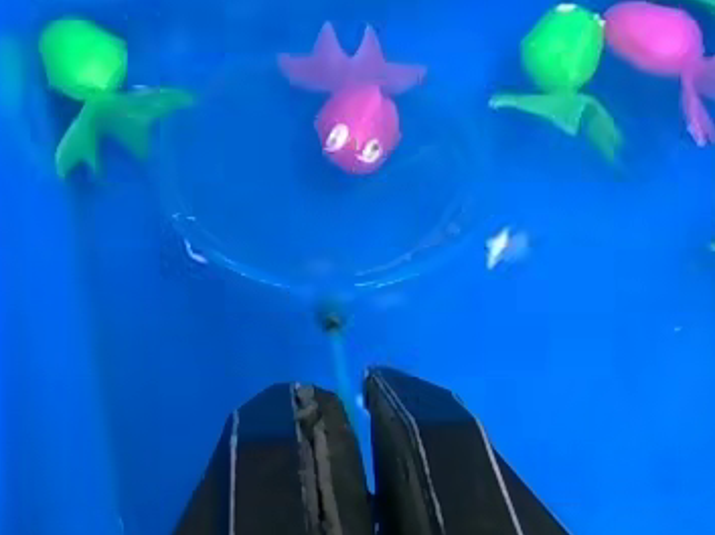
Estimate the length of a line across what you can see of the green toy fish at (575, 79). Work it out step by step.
Real span ≈ 2.7 cm
Edges: (555, 125), (602, 21)
Apparent span = √((602 - 555)² + (125 - 21)²) = 114 px
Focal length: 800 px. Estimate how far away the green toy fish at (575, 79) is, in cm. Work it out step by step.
Distance from the camera = focal length × real span / apparent span = 800 × 2.7 / 114 = 18.9 cm
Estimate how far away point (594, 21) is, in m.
0.178
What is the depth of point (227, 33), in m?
0.186
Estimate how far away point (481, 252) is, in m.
0.168
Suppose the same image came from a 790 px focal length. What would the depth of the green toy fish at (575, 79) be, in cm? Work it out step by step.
Distance from the camera = focal length × real span / apparent span = 790 × 2.7 / 114 = 18.7 cm
